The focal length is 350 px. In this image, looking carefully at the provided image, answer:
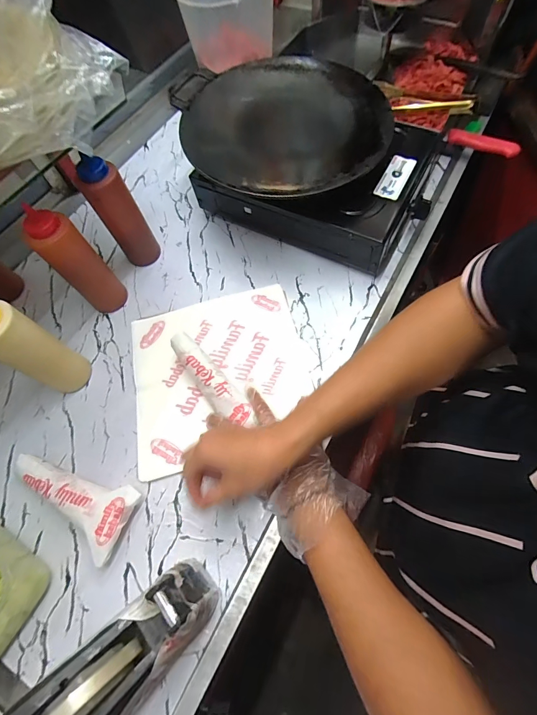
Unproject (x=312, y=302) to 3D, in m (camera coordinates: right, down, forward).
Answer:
(0.073, -0.091, 0.573)

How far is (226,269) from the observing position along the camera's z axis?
0.61 metres

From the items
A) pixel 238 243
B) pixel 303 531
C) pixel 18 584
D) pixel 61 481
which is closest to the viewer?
pixel 303 531

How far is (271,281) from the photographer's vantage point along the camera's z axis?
59.1cm

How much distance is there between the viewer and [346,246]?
0.54m

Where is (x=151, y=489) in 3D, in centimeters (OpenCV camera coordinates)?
(-15.2, 17.1, 48.1)

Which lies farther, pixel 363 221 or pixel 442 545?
pixel 363 221

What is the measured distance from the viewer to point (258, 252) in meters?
0.62

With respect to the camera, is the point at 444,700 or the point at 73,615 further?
the point at 73,615

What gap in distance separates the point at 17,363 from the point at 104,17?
0.85 m

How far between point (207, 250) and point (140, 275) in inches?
4.90

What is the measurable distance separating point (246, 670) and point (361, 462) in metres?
0.79

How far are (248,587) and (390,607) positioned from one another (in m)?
0.17

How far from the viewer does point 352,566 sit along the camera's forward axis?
13.51 inches

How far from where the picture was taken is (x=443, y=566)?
0.32m

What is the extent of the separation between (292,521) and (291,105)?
0.61m

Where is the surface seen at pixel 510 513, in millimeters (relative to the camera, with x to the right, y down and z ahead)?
(183, 117, 267)

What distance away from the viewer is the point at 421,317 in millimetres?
348

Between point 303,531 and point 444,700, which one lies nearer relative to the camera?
point 444,700

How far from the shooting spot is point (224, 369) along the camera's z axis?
537mm

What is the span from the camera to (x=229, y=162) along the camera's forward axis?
520 millimetres

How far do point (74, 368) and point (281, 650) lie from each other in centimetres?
119.5

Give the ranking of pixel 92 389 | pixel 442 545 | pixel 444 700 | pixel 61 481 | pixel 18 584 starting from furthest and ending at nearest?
pixel 92 389
pixel 61 481
pixel 18 584
pixel 442 545
pixel 444 700
